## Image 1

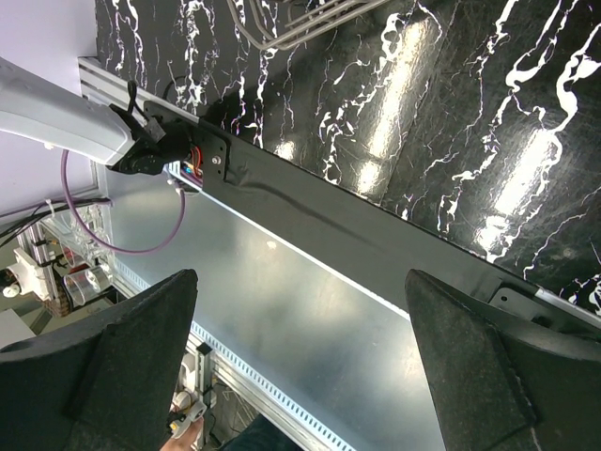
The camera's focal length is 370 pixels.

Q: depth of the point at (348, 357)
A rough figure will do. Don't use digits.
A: fifty-eight centimetres
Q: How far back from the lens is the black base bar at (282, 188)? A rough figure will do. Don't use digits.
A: fifty-three centimetres
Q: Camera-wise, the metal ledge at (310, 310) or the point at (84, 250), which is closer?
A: the metal ledge at (310, 310)
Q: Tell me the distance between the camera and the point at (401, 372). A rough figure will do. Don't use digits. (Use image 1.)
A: fifty-three centimetres
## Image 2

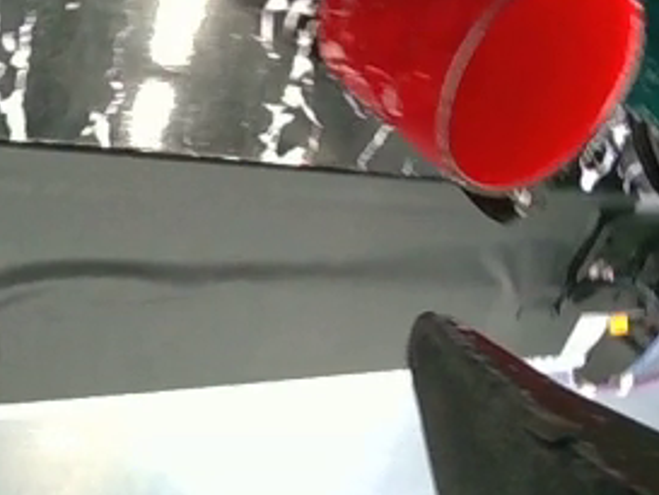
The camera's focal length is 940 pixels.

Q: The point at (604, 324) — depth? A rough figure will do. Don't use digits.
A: sixty-four centimetres
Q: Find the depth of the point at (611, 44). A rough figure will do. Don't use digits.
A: thirty-five centimetres
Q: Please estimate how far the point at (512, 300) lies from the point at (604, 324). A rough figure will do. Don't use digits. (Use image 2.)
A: eleven centimetres
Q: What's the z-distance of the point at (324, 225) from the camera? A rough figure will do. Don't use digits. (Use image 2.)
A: forty-four centimetres
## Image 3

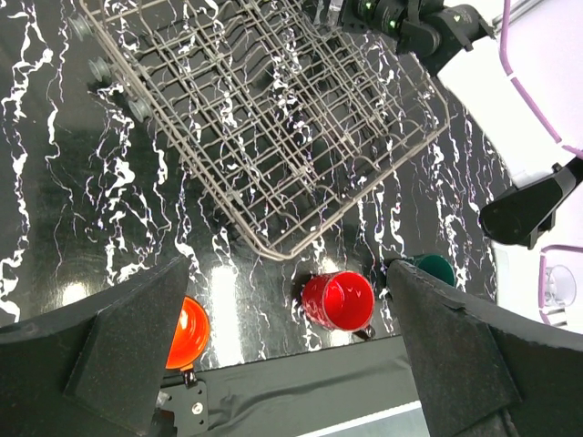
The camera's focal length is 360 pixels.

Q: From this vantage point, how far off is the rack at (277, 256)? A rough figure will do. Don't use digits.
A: forty-eight centimetres
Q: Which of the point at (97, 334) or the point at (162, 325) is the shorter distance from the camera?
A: the point at (97, 334)
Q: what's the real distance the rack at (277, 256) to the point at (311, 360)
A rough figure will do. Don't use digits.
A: twenty-one centimetres
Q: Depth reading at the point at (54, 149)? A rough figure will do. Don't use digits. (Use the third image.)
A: forty-eight centimetres
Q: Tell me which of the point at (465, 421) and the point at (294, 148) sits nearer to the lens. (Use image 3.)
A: the point at (465, 421)
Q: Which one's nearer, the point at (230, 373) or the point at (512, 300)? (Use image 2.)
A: the point at (230, 373)
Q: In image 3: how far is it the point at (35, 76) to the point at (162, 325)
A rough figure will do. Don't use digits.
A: fifty-four centimetres
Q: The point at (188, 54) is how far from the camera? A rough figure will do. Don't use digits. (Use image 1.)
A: fifty-four centimetres
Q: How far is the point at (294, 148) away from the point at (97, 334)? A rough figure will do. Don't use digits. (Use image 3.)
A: fifty-six centimetres
